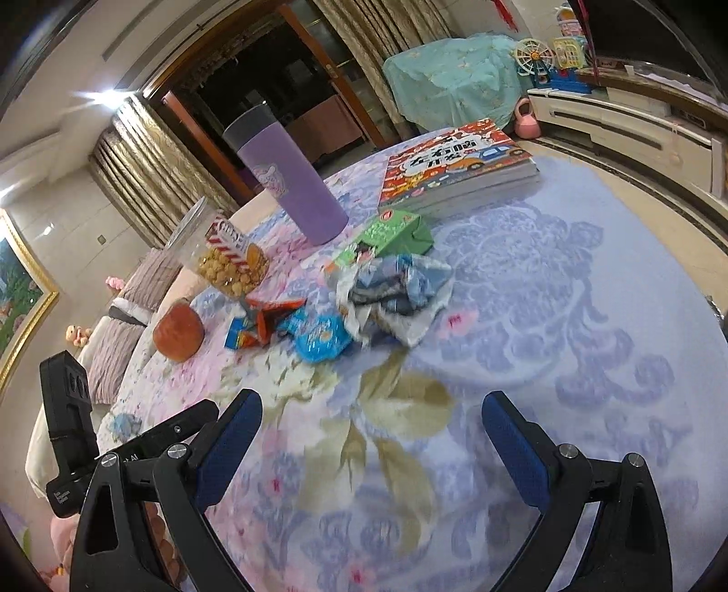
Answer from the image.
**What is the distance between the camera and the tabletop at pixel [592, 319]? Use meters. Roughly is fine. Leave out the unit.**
0.11

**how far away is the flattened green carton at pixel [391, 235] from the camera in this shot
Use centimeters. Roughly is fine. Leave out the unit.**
21

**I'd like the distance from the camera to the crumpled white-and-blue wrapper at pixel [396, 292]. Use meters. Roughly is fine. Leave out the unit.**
0.16

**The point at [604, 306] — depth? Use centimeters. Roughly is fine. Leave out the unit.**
11

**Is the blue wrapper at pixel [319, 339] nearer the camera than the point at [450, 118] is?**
yes

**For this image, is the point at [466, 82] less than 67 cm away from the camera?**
no

